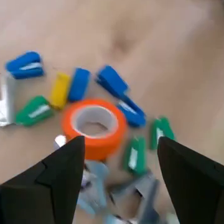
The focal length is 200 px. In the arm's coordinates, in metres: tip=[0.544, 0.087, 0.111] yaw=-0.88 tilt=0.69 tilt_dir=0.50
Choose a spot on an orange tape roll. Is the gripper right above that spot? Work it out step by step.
Orange tape roll: pixel (93, 127)
Where the gripper would land: (101, 160)
Error right in the image ≈ -0.006 m
Error up in the image ≈ 0.040 m
Image right, in the arm's axes = (cos(yaw), sin(yaw)) = (cos(-0.88), sin(-0.88)) = (0.637, -0.771)
Image up, in the arm's axes = (-sin(yaw), cos(yaw)) = (0.771, 0.637)
Move = error right × image right + error up × image up = -0.006 × (0.637, -0.771) + 0.040 × (0.771, 0.637) = (0.027, 0.030) m
Target = tip + move = (0.544, 0.087) + (0.027, 0.030) = (0.571, 0.117) m
Length of the move = √(0.027² + 0.030²) = 0.040 m
Lined up (within 0.02 m)? 0.040 ≥ 0.02, so no
